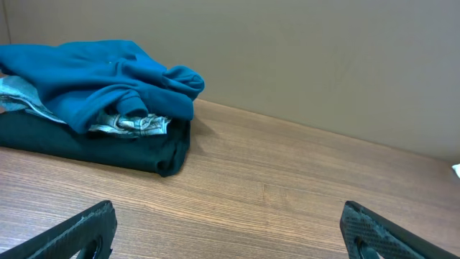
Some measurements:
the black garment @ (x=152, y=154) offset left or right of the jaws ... 4in left
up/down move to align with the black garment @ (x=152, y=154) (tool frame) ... 4in down
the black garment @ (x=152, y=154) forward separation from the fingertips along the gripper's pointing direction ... 8in
